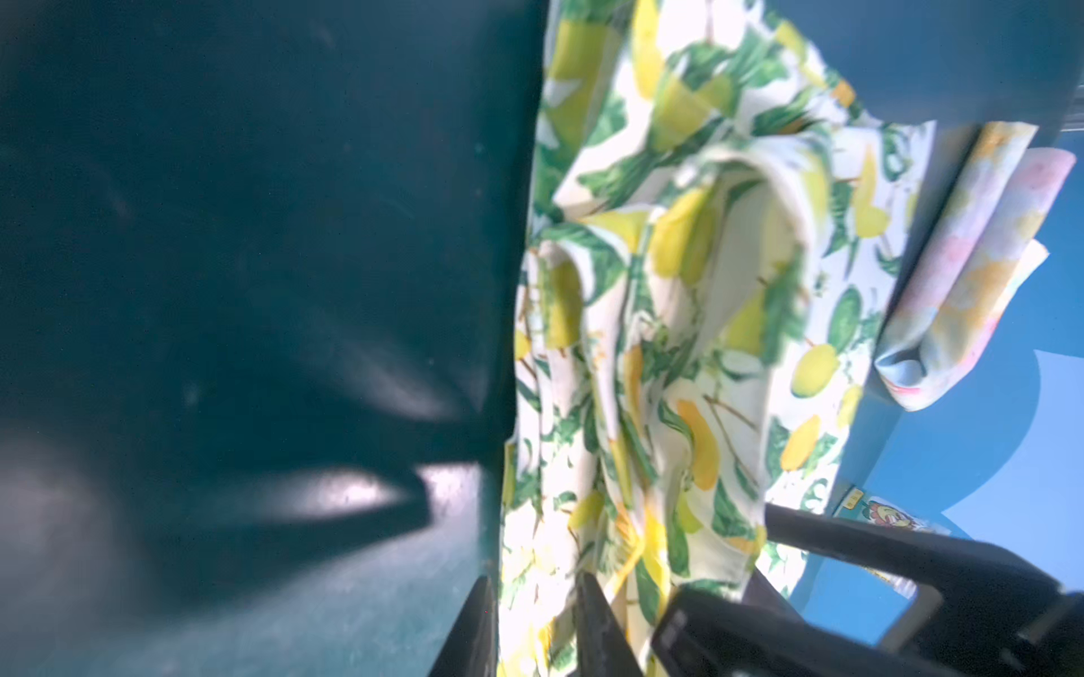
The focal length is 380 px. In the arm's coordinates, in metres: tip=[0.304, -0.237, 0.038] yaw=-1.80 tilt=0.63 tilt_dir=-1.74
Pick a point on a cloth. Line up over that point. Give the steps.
Cloth: at (652, 360)
Going straight down, the gripper lands at: (515, 537)
Offset right in the image ≈ 0.035 m
Offset up in the image ≈ 0.044 m
Image right, in the arm's axes = (cos(yaw), sin(yaw)) = (cos(-1.80), sin(-1.80)) = (-0.227, -0.974)
Image up, in the arm's axes = (-sin(yaw), cos(yaw)) = (0.974, -0.227)
Move = offset right × image right + offset up × image up = 0.035 × (-0.227, -0.974) + 0.044 × (0.974, -0.227) = (0.035, -0.044) m
Target = tip + move = (0.304, -0.237) + (0.035, -0.044) = (0.339, -0.281) m
Length of the move = √(0.035² + (-0.044)²) = 0.056 m
Lined up before the move (within 0.02 m)? 0.056 ≥ 0.02, so no
